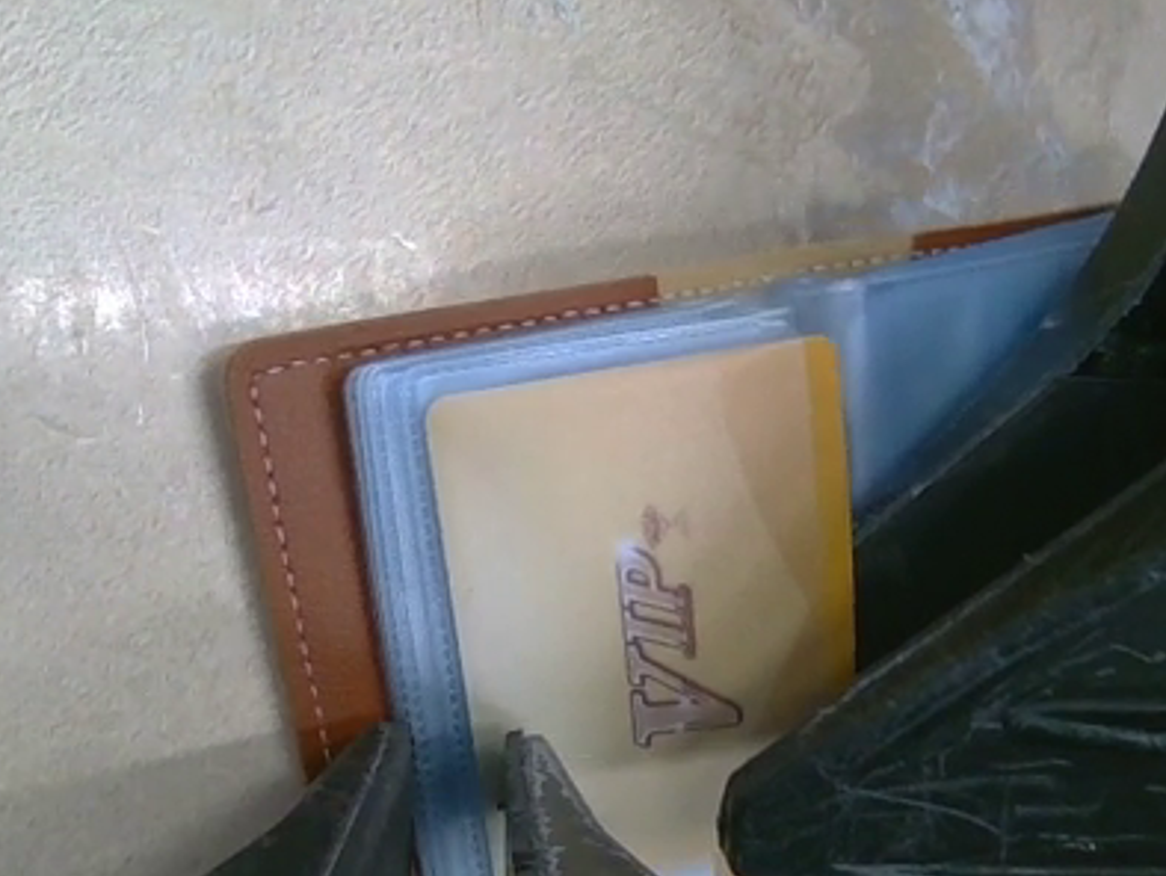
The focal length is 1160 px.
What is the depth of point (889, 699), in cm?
12.5
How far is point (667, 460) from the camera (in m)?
0.15
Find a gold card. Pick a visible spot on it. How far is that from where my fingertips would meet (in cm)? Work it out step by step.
Where the fingertips would meet: at (452, 757), depth ≈ 14.8 cm
Gold card: at (646, 519), depth ≈ 15.0 cm
Forward = object depth - fingertip depth = 15.0 - 14.8 = 0.2 cm
Right of the fingertips ≈ 2.5 cm
Down from the fingertips ≈ -3.0 cm
Straight-line distance = √(forward² + right² + down²) = √(0.2² + 2.5² + (-3.0)²) = 3.9 cm
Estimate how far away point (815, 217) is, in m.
0.18
